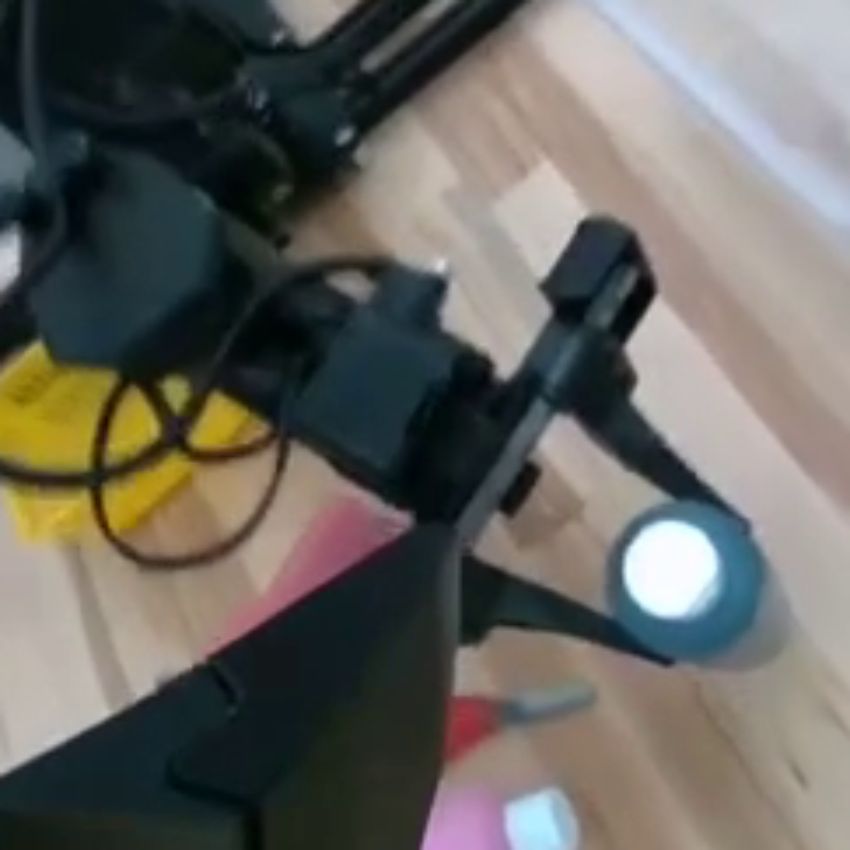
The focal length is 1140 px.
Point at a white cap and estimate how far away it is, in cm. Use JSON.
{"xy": [673, 568], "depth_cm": 35.4}
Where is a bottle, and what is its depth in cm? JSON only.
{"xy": [494, 841], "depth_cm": 47.0}
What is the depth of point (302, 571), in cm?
54.5
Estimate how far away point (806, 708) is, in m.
0.483
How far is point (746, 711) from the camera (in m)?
0.491
